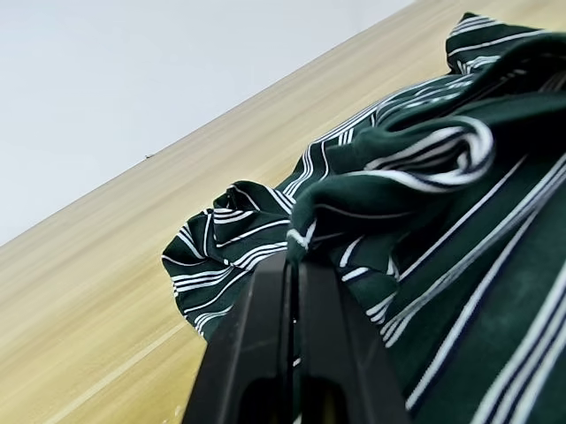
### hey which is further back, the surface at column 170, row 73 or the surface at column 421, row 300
The surface at column 170, row 73

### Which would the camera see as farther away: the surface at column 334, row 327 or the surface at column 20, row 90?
The surface at column 20, row 90

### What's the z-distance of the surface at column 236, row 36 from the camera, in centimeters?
~59.7 centimeters

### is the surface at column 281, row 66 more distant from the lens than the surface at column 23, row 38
Yes

